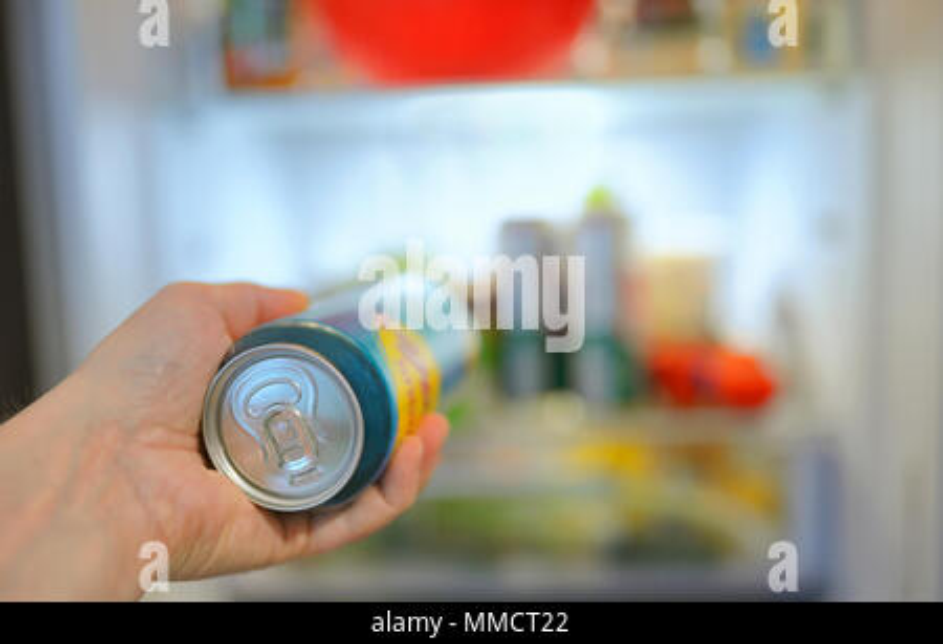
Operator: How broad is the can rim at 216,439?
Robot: Roughly 5.4cm.
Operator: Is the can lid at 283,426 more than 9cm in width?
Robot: Nope.
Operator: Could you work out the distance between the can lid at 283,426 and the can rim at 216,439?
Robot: Roughly 2.4cm.
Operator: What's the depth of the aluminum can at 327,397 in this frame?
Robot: Roughly 43.6cm.
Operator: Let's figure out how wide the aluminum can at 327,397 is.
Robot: Roughly 5.9cm.
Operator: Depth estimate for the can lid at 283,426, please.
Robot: Roughly 43.8cm.
